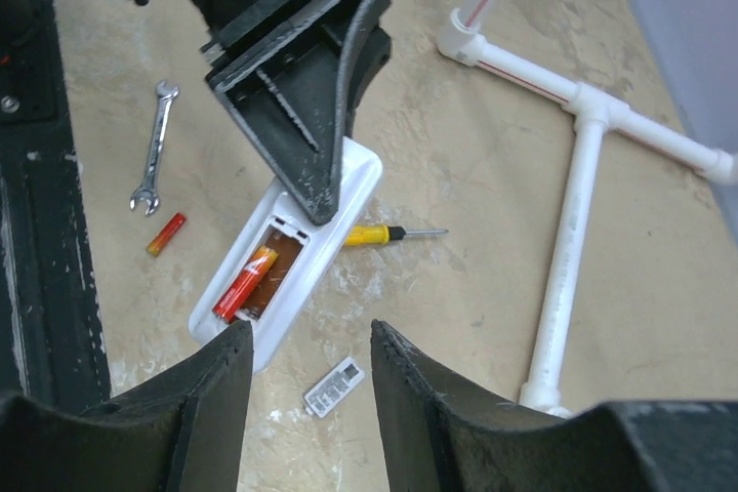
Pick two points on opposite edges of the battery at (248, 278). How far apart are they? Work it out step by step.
Physical span ≈ 4.2 cm
Opposite edges: (220, 316), (271, 248)
Span in the image = √((271 - 220)² + (316 - 248)²) = 85 px
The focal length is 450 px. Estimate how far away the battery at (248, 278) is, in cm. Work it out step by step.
Distance = focal length × physical span / span in the image = 450 × 4.2 / 85 = 22.2 cm
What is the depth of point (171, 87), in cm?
42.8
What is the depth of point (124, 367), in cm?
36.1
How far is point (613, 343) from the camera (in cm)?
46.1
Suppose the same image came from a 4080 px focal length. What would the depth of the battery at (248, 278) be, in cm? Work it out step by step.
Distance = focal length × physical span / span in the image = 4080 × 4.2 / 85 = 201.6 cm
